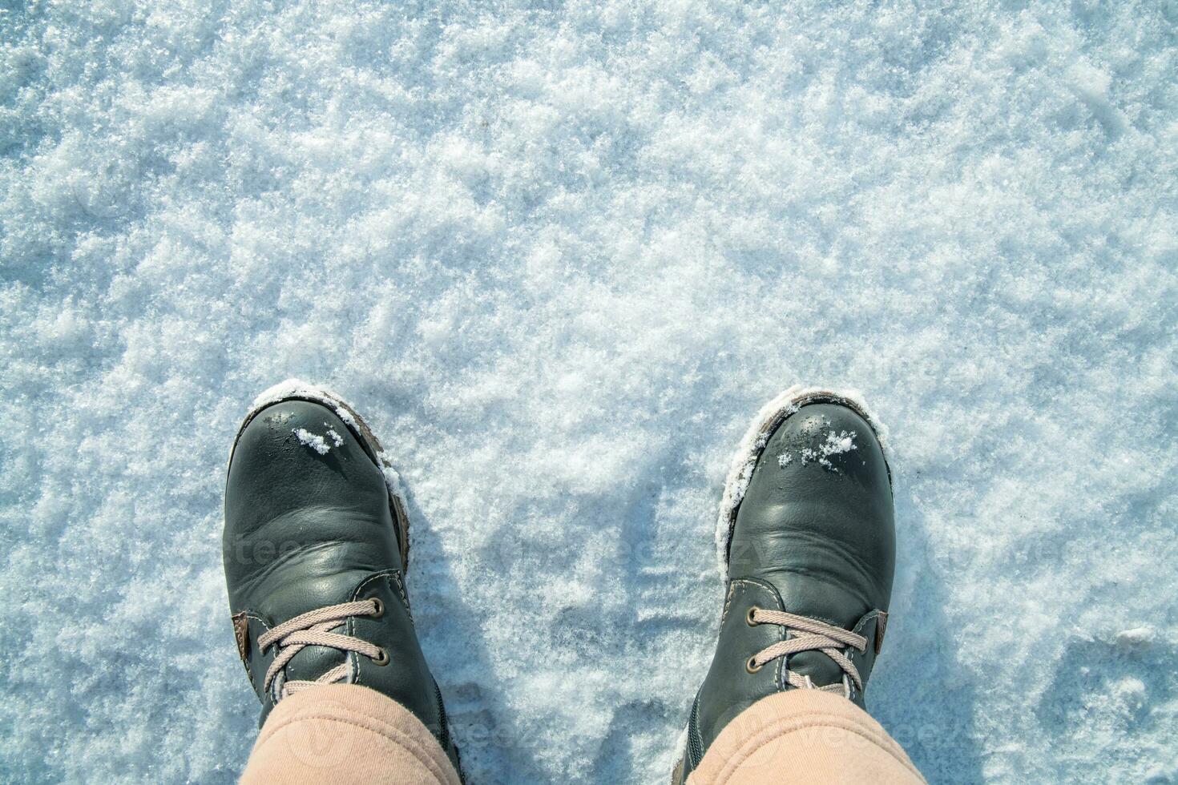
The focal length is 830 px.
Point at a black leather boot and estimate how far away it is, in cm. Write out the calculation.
Position in the image: (322, 557)
Edge pixels: (276, 388), (456, 769)
Size in pixels = sqrt((456 - 276)**2 + (769 - 388)**2) = 421 px
Actual size ~ 23.5 cm
Distance from the camera = focal length * actual size / size in pixels = 830 * 23.5 / 421 = 46.3 cm
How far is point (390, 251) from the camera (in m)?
0.488
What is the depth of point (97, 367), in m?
0.491
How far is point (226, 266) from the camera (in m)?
0.490
